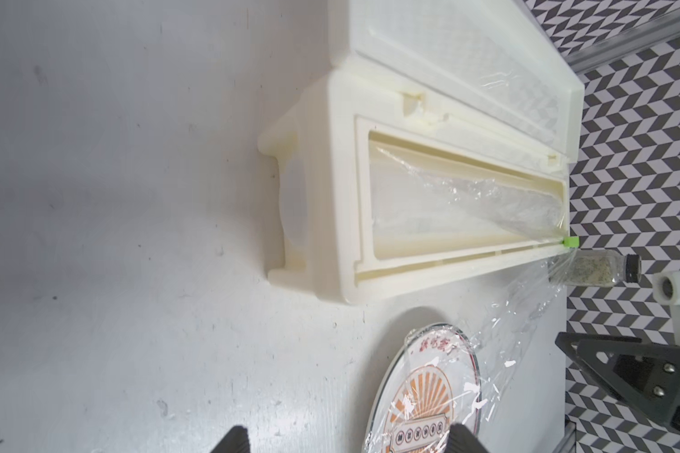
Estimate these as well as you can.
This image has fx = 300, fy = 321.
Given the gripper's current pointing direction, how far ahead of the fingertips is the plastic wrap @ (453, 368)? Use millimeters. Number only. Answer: 177
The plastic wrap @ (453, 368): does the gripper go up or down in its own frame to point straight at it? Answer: down
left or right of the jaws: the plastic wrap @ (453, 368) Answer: right
